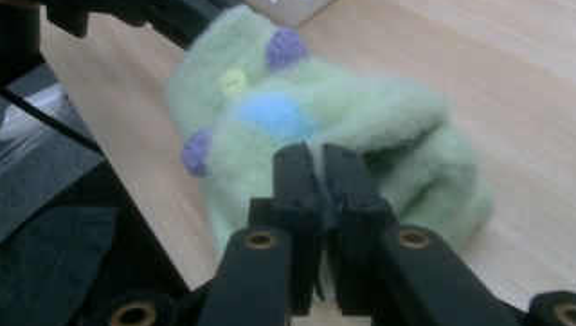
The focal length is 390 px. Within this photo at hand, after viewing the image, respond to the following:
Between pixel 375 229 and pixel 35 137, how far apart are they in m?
1.436

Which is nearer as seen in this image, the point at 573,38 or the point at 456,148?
the point at 456,148

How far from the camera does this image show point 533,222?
15.3 centimetres

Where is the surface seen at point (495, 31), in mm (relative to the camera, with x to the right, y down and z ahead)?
(109, -69, 205)

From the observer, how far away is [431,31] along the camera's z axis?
0.711 ft

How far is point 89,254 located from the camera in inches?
11.42

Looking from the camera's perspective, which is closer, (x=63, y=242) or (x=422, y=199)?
(x=422, y=199)

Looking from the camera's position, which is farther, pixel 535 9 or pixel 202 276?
pixel 535 9

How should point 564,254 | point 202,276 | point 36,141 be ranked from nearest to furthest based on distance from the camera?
point 564,254
point 202,276
point 36,141

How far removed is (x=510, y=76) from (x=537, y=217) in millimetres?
72

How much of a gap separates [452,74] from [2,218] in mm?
1285

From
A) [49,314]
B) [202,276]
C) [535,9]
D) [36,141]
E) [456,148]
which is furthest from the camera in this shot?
[36,141]

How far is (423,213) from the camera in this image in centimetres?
11.4

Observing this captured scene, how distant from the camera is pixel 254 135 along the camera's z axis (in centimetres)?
10.5

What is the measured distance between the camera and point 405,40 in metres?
0.218

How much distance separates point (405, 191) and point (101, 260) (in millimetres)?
258

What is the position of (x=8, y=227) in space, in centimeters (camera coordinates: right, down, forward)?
(-78.5, 18.2, 107.3)

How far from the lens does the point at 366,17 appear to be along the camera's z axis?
0.236 meters

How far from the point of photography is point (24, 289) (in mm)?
276

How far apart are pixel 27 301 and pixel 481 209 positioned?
292 millimetres

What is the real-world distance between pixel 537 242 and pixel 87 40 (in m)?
0.325

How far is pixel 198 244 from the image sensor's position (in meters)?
0.186

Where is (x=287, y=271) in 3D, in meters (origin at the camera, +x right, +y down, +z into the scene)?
(0.000, 0.017, 0.061)
